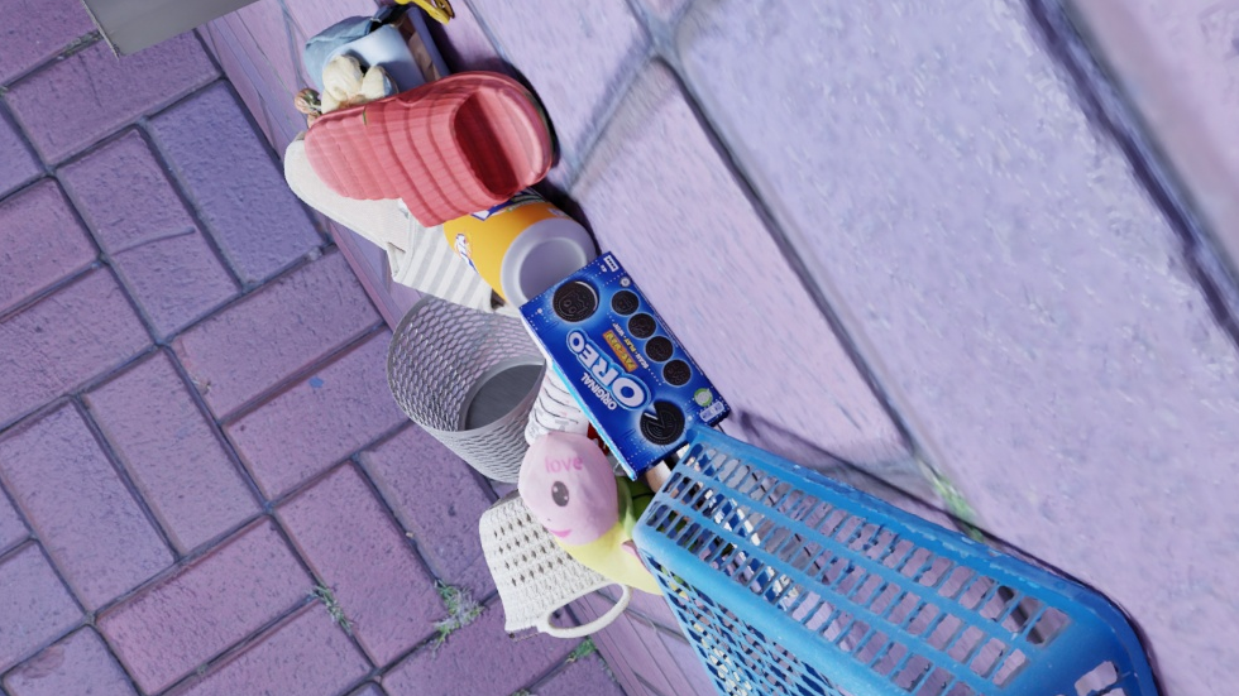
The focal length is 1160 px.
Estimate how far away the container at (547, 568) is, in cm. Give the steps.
Opposite edges: (483, 513), (614, 621)
Real span across the line of sight ≈ 17.4 cm
Span in the image = √((614 − 483)² + (621 − 513)²) = 170 px
Depth = focal length × real span / span in the image = 1160 × 17.4 / 170 = 118.7 cm
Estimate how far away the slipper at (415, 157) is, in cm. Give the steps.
Opposite edges: (325, 184), (546, 118)
Real span across the line of sight ≈ 17.1 cm
Span in the image = √((546 − 325)² + (184 − 118)²) = 231 px
Depth = focal length × real span / span in the image = 1160 × 17.1 / 231 = 85.9 cm
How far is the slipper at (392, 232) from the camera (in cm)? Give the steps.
Opposite edges: (282, 162), (501, 306)
Real span across the line of sight ≈ 23.2 cm
Span in the image = √((501 − 282)² + (306 − 162)²) = 262 px
Depth = focal length × real span / span in the image = 1160 × 23.2 / 262 = 102.7 cm
